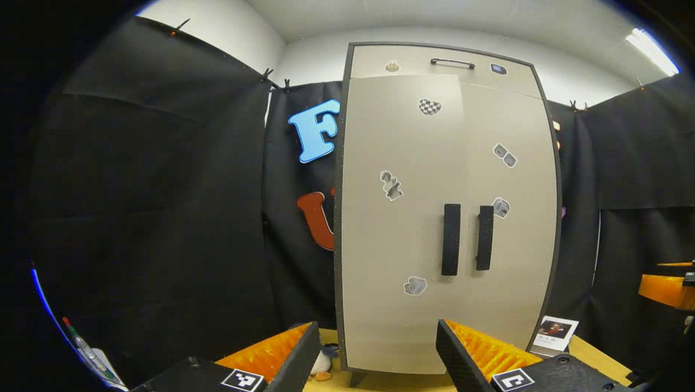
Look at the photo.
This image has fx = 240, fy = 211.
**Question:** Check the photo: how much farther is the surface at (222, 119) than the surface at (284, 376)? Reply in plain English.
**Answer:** About 74.6 cm further away.

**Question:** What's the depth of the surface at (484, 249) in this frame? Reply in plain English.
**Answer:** 39.2 cm or so.

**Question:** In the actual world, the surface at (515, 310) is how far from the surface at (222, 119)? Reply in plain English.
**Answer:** Roughly 117.5 cm.

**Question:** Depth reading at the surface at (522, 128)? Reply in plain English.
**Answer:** 40.2 cm, roughly.

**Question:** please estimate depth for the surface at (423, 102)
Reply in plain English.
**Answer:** About 45.1 cm from the camera.

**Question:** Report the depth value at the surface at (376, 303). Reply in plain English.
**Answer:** Depth: 43.5 cm.

